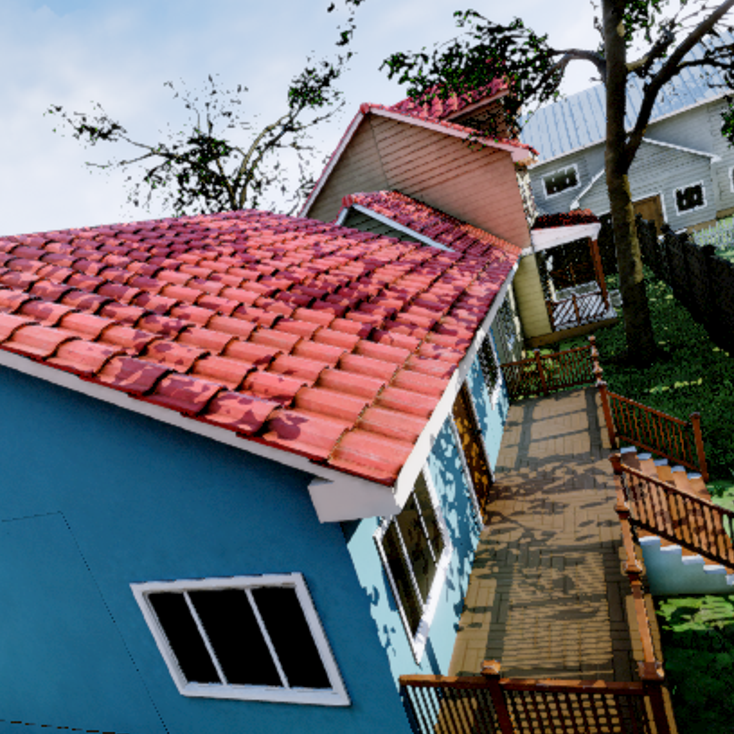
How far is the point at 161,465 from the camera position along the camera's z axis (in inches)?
189

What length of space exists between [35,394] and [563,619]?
5994 millimetres

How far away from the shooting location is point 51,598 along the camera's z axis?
5849mm

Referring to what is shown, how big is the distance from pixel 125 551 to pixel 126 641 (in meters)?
1.23

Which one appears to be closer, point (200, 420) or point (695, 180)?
point (200, 420)

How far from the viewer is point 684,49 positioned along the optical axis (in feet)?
45.6

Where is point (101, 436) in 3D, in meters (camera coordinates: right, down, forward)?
(-2.42, 0.63, 4.92)

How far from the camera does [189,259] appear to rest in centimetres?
826

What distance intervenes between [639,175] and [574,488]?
30.3 m

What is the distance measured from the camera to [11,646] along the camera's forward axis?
6387 millimetres

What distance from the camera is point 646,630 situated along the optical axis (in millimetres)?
4741

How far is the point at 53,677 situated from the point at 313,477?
4941mm

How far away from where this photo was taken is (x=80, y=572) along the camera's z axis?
5571 millimetres

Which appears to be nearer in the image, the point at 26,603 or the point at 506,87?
the point at 26,603

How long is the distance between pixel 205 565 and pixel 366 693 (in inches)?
71.8

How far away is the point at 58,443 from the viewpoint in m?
5.11

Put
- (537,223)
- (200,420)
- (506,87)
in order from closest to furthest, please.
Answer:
(200,420), (506,87), (537,223)

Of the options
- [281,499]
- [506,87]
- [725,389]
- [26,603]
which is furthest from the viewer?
[506,87]

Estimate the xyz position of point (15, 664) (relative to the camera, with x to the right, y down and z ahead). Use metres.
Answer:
(-4.51, 3.83, 6.48)

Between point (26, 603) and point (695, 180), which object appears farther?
point (695, 180)

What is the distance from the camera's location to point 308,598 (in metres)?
4.72

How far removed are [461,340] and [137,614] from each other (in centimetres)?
475

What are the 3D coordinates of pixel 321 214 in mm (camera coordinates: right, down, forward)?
(-1872, -5618, 22399)
